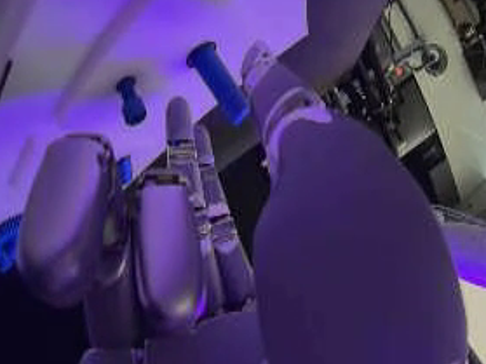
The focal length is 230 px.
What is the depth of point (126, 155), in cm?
19.9
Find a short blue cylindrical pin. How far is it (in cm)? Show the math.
Pixel: (204, 58)
Edge pixels: (197, 48), (241, 121)
Span in the image = sqrt((241 - 197)^2 + (121 - 48)^2) = 85 px
Physical span ≈ 4.7 cm
Distance = focal length * physical span / span in the image = 230 * 4.7 / 85 = 12.7 cm
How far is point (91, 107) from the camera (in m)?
0.115
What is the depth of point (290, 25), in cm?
19.3
